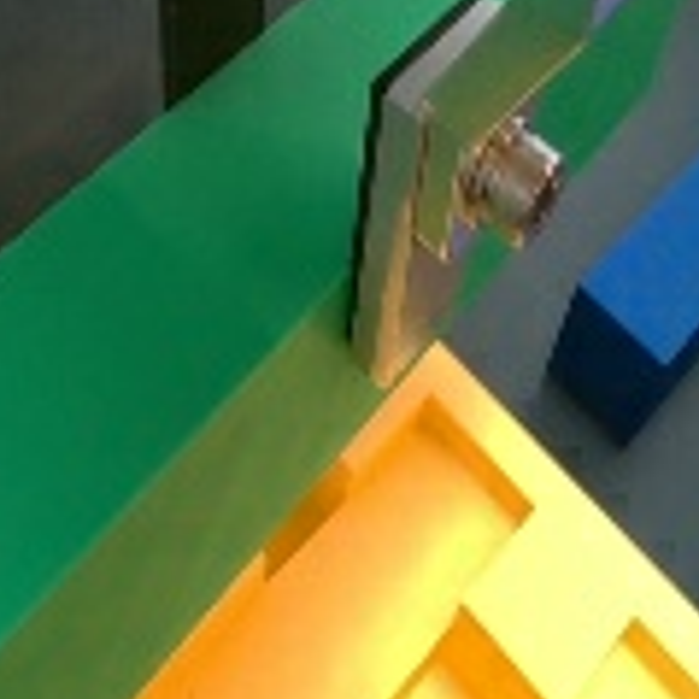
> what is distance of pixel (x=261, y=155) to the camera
137 millimeters
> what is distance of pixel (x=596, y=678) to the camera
252 millimeters
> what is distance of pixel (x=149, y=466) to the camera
108 millimeters
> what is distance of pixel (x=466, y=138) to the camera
106 millimeters
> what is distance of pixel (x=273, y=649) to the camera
242 millimeters
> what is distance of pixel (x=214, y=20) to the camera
142 millimeters
